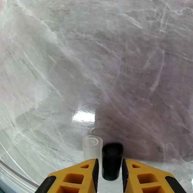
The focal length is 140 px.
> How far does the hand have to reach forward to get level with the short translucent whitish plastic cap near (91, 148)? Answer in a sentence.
Counting only the direction the gripper points, the short translucent whitish plastic cap near (91, 148) is ahead of the jaw tips by 1.1 centimeters.
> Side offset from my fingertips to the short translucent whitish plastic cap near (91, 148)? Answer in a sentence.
The sideways correction needed to align the end effector with the short translucent whitish plastic cap near (91, 148) is 1.6 centimeters to the left.
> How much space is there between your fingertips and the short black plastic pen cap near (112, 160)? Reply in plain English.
Straight-line range from the fingertips to the short black plastic pen cap near (112, 160): 0.4 centimeters.
